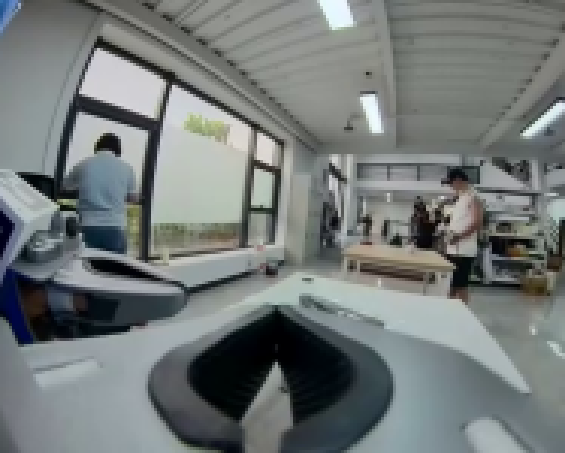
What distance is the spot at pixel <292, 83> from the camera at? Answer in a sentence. The camera depth at the spot at pixel <292, 83> is 2.40 m.
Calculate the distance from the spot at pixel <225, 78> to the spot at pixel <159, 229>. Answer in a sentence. The real-world distance between the spot at pixel <225, 78> and the spot at pixel <159, 229> is approximately 2.06 m.
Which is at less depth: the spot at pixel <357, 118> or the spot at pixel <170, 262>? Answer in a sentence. Comparing the spot at pixel <357, 118> and the spot at pixel <170, 262>, the smaller distance from the camera belongs to the spot at pixel <170, 262>.
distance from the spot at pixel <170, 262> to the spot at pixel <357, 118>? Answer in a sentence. Taking depth into account, the spot at pixel <170, 262> and the spot at pixel <357, 118> are 3.74 m apart.
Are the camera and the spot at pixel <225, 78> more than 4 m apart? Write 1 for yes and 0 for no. 0
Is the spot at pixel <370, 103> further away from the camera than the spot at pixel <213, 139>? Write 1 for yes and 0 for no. 0
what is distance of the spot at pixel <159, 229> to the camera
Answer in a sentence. In this image, the depth of the spot at pixel <159, 229> is roughly 2.13 m.
